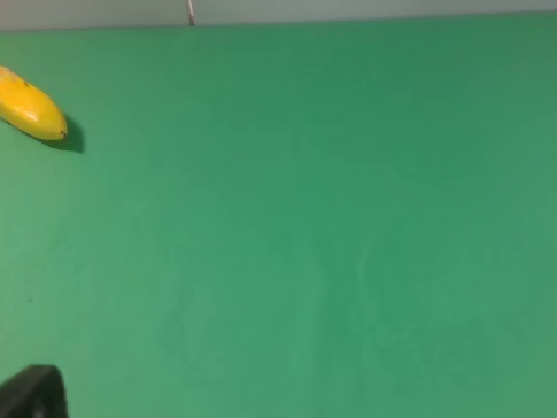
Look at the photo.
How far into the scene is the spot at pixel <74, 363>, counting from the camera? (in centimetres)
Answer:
Approximately 41.6 cm.
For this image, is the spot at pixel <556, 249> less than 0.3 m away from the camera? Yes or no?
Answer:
No.
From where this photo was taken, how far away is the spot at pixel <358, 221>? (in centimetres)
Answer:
Approximately 48.1 cm.
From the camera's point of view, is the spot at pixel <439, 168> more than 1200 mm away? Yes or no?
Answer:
No.
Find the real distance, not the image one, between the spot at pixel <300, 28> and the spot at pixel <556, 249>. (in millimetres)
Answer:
Approximately 320 mm.
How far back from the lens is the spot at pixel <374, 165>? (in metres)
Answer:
Approximately 0.519 m.
